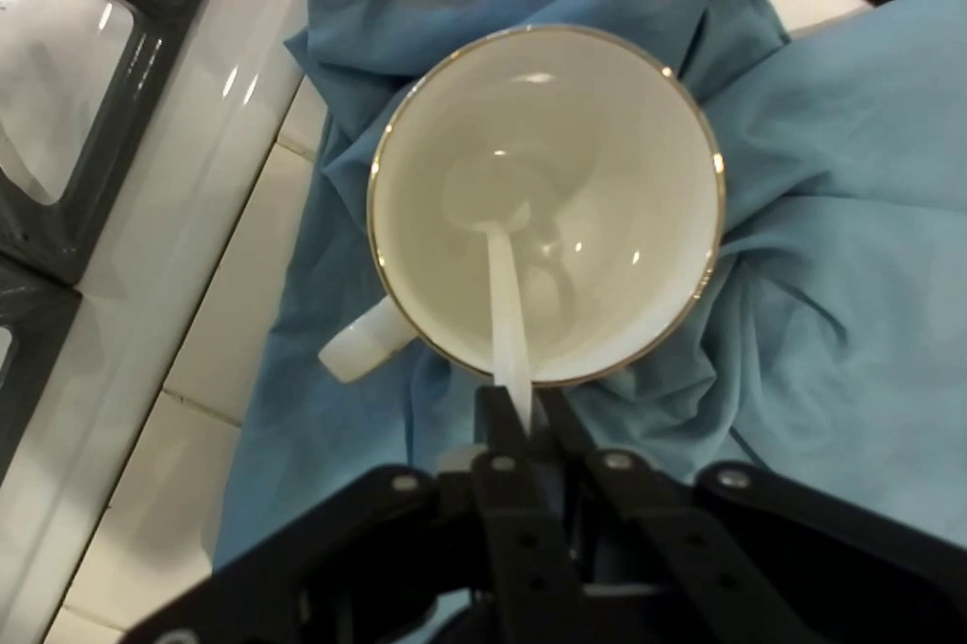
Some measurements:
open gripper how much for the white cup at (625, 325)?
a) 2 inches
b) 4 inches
b

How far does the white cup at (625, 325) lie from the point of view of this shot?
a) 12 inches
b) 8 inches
b

